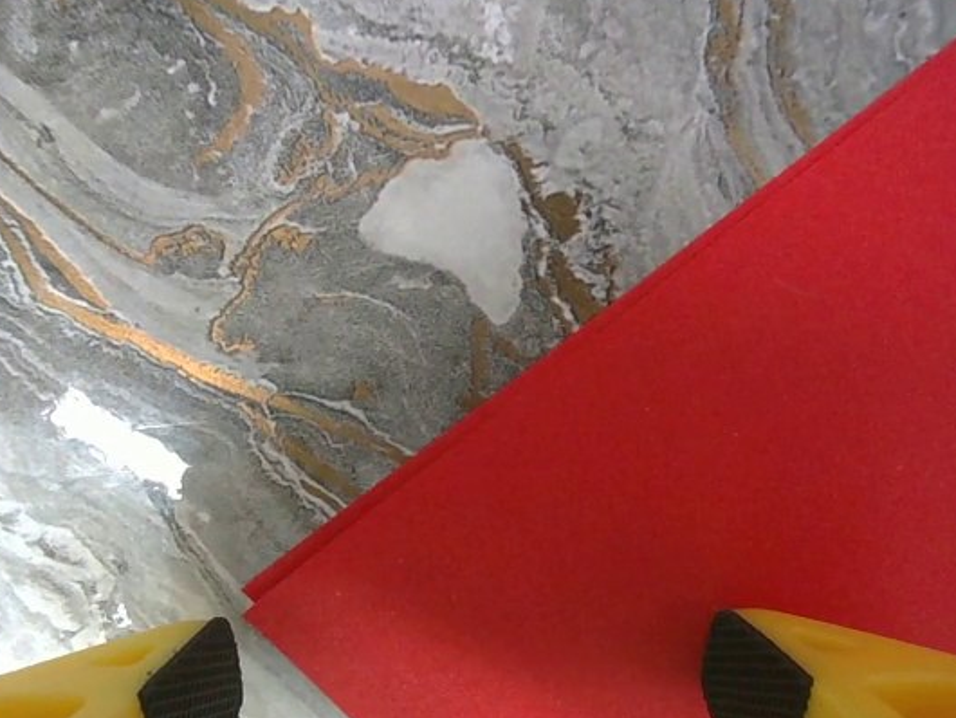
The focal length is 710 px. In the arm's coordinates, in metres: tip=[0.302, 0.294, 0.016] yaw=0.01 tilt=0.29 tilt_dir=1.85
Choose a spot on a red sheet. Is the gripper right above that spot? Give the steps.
Red sheet: pixel (794, 428)
Spot straight below the gripper: (474, 638)
Offset right in the picture ≈ 0.040 m
Offset up in the picture ≈ 0.029 m
Picture right, in the arm's axes = (cos(yaw), sin(yaw)) = (cos(0.01), sin(0.01)) = (1.000, 0.010)
Picture up, in the arm's axes = (-sin(yaw), cos(yaw)) = (-0.010, 1.000)
Move = offset right · picture right + offset up · picture up = 0.040 · (1.000, 0.010) + 0.029 · (-0.010, 1.000) = (0.040, 0.029) m
Target = tip + move = (0.302, 0.294) + (0.040, 0.029) = (0.342, 0.323) m
Distance to move = √(0.040² + 0.029²) = 0.049 m
Lined up (within 0.02 m)? 0.049 ≥ 0.02, so no
